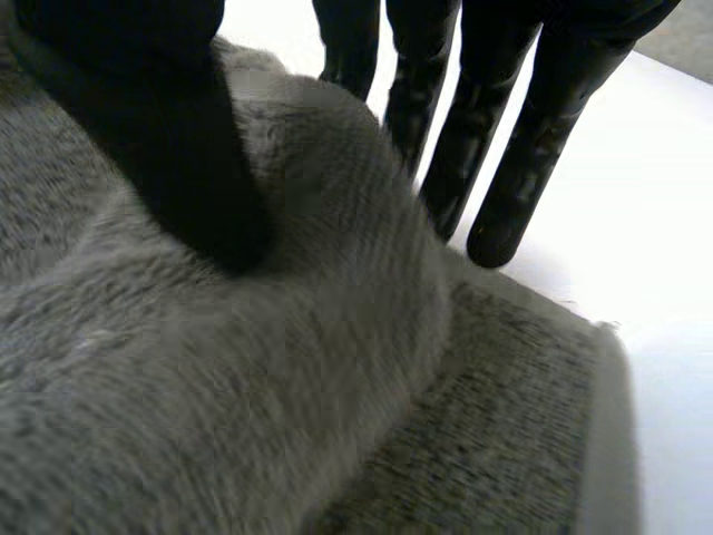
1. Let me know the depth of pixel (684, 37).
about 0.501 m
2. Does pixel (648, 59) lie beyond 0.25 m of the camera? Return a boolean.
true
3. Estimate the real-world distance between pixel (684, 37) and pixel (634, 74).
about 0.082 m
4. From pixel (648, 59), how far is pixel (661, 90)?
about 0.078 m
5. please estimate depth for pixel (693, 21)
about 0.491 m
